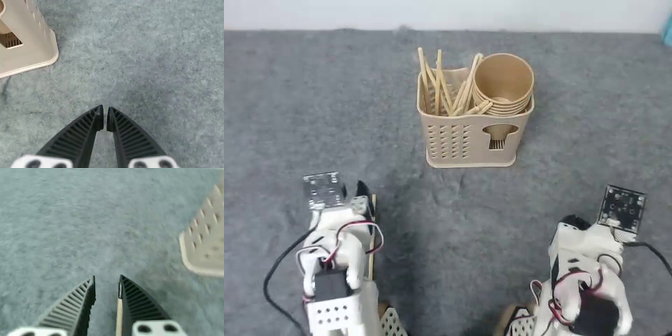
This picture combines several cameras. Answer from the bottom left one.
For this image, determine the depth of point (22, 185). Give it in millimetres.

258

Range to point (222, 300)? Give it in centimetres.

16.5

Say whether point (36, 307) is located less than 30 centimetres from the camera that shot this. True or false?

True.

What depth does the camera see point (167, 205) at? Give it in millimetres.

236

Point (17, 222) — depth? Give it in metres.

0.217

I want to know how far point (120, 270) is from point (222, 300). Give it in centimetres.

11.1

